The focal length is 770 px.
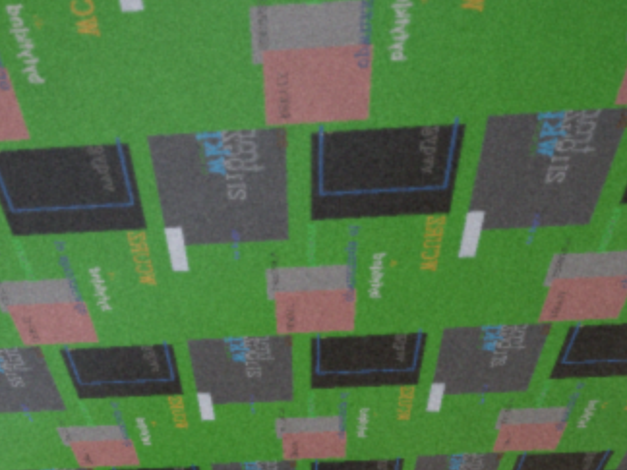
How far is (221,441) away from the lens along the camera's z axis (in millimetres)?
432

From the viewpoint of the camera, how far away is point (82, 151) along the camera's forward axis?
0.915 feet

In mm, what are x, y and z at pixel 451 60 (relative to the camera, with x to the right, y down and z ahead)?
(45, -58, 265)

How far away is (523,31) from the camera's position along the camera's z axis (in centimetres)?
26.0

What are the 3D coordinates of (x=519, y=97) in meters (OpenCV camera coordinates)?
(0.071, -0.047, 0.278)

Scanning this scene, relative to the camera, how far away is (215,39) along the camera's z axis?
252 millimetres

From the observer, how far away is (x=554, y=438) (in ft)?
1.475

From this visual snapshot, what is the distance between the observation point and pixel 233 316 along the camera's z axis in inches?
13.88

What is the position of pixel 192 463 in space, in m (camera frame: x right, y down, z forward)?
(-0.072, 0.136, 0.448)

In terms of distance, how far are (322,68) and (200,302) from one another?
0.130 metres

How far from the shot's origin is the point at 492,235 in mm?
327

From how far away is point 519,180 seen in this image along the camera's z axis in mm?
306

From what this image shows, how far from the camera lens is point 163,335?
359mm
